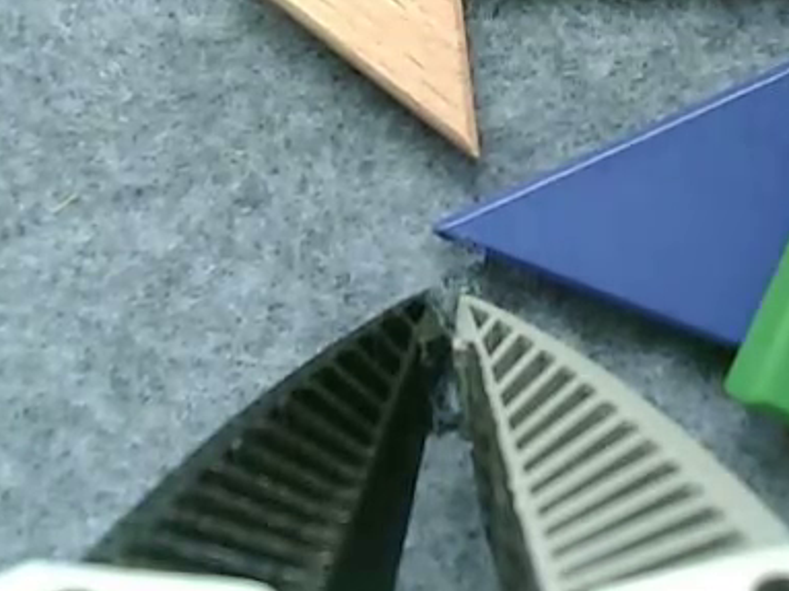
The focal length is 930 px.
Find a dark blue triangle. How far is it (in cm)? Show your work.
Location: (672, 223)
Opposite edges: (654, 126), (746, 328)
Size in the image = √((746 − 654)² + (328 − 126)²) = 222 px
Real size ≈ 3.0 cm
Distance = focal length × real size / size in the image = 930 × 3.0 / 222 = 12.6 cm
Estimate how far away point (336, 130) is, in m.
0.140
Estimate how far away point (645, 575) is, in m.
0.080
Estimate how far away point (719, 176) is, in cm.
12.6
